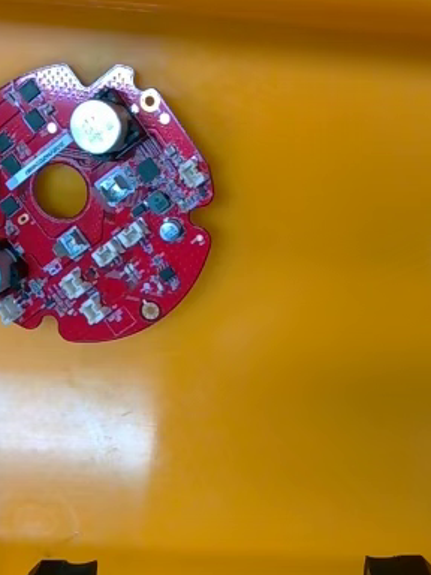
**Question:** For the surface at x=285, y=484 and the round red circuit board located at x=74, y=202, which is farther from the camera?
**Answer:** surface at x=285, y=484

**Question:** i need the depth for the surface at x=288, y=458
(Unit: centimetres)
**Answer:** 24.9

**Question:** Please compare the surface at x=428, y=83 and the surface at x=36, y=433 and say which is nearer to the camera.
**Answer:** surface at x=428, y=83

**Question:** Estimate how far from the lens the surface at x=74, y=57 is. (Unit: centimetres)
**Answer:** 19.2

**Question:** Looking at this photo, would you say the surface at x=277, y=530 is nearer to the camera than the surface at x=292, y=92?
**Answer:** No

